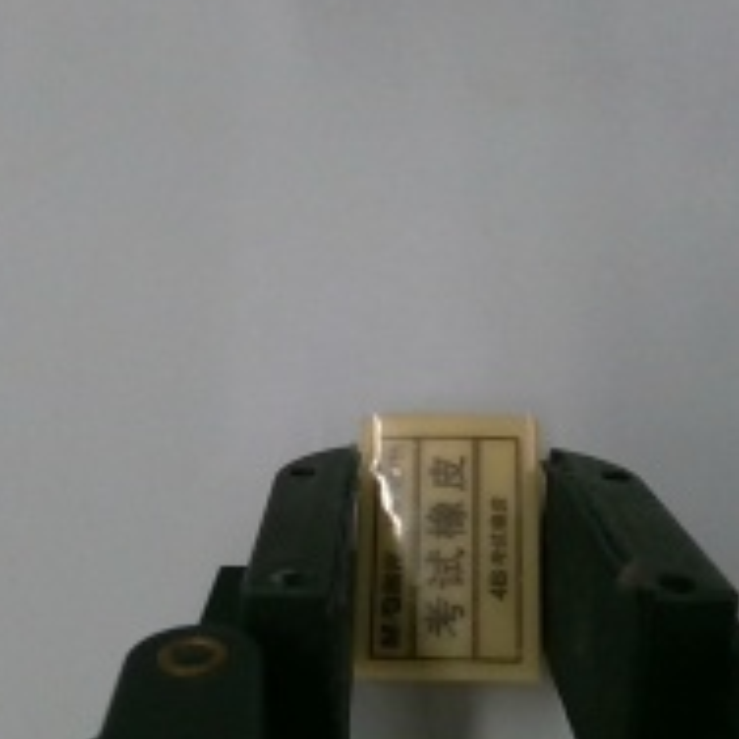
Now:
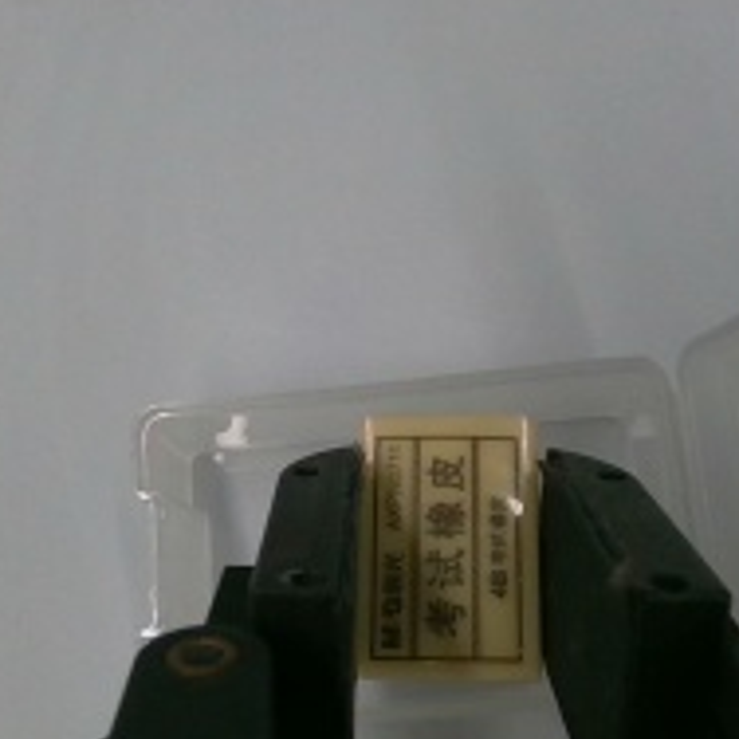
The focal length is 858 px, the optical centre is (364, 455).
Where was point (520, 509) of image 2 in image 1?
moved
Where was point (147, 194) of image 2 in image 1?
out of view
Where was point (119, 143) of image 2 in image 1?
out of view
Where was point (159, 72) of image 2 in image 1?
out of view
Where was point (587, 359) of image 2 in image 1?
out of view
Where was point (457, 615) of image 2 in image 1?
moved
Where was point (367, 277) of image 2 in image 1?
out of view
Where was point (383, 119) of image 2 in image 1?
out of view
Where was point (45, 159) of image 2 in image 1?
out of view
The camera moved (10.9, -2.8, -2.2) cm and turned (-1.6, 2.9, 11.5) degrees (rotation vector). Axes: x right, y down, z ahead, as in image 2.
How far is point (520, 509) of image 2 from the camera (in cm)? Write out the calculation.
Match in image 1: it moved, so can't triangulate
Depth by eye ≈ 9.3 cm
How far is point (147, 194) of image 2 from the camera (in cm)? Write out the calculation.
Match in image 1: out of view, so can't triangulate
Depth by eye ≈ 15.2 cm
